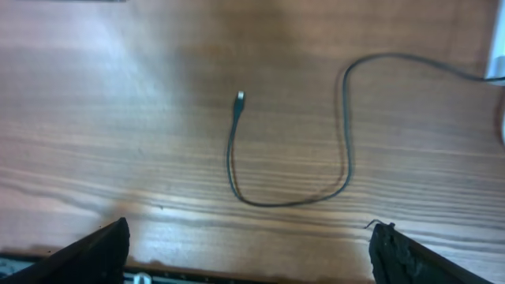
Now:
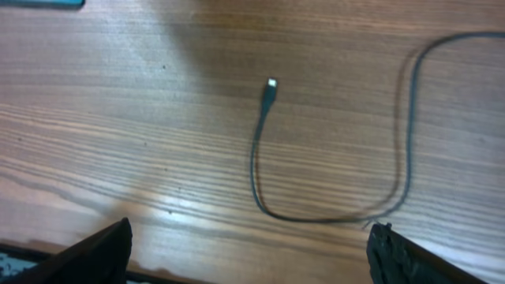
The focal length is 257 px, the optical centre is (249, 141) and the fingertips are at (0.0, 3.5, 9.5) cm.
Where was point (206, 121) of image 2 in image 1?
[189, 128]
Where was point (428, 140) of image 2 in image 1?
[362, 133]
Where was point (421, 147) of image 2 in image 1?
[357, 139]
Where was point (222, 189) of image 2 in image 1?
[205, 184]
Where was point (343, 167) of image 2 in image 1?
[300, 159]
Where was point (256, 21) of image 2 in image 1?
[226, 49]
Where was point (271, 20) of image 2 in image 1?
[237, 48]
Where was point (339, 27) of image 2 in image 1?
[288, 52]
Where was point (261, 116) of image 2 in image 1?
[234, 121]
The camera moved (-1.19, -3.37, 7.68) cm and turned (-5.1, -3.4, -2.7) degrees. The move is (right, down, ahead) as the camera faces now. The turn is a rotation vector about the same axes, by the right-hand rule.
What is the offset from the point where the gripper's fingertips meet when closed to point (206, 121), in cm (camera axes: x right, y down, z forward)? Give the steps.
Same point in image 1: (189, 128)
Lens distortion: small
With the camera's turn undone = (189, 128) rotated by (5.1, 3.4, 2.7) degrees = (206, 103)
Parallax in y = 103 - 121 = -18 px
Pixels from centre = 103 - 141 = -38 px
Depth = (focal length * move down - pixels from centre * move ahead) / parallax = (257 * (-3.37) - (-38) * 7.68) / (-18) = (-866.09 - (-291.84)) / (-18) = -574.25 / (-18) = 31.9 cm
Right of the camera = (x - centre x) * depth / focal length = (206 - 249) * 31.9 / 257 = -5.3 cm
Down from the camera = (y - centre y) * depth / focal length = (121 - 141) * 31.9 / 257 = -2.5 cm
From the fingertips = (right, down, depth) - fingertips = (-5.3, -2.5, 31.9) - (0.0, 3.5, 9.5) = (-5.3, -6.0, 22.4) cm
Is that point where the fingertips would close? no
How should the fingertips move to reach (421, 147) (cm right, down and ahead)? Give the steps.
Same point in image 1: (357, 139)
Lens distortion: small
With the camera's turn undone = (357, 139) rotated by (5.1, 3.4, 2.7) degrees = (376, 121)
Parallax in x = 376 - 421 = -45 px
Pixels from centre = 376 - 249 = 127 px
Depth = (focal length * move right - pixels from centre * move ahead) / parallax = (257 * (-1.19) - 127 * 7.68) / (-45) = (-305.83 - 975.36) / (-45) = -1281.19 / (-45) = 28.5 cm
Right of the camera: about 19.3 cm
Down from the camera: about 0.7 cm
From the fingertips = (right, down, depth) - fingertips = (19.3, 0.7, 28.5) - (0.0, 3.5, 9.5) = (19.3, -2.8, 19.0) cm
Is that point where the fingertips would close? no
